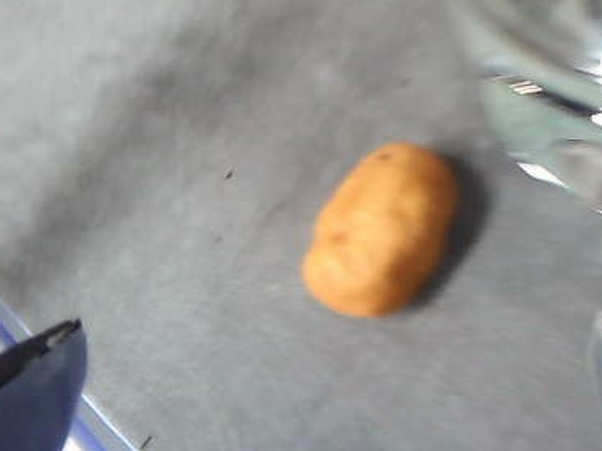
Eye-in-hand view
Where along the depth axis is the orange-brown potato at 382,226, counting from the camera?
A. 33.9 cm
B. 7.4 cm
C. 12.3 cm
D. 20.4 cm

A

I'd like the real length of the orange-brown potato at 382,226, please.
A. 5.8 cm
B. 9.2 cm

B

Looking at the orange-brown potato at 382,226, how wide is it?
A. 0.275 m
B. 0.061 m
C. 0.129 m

B

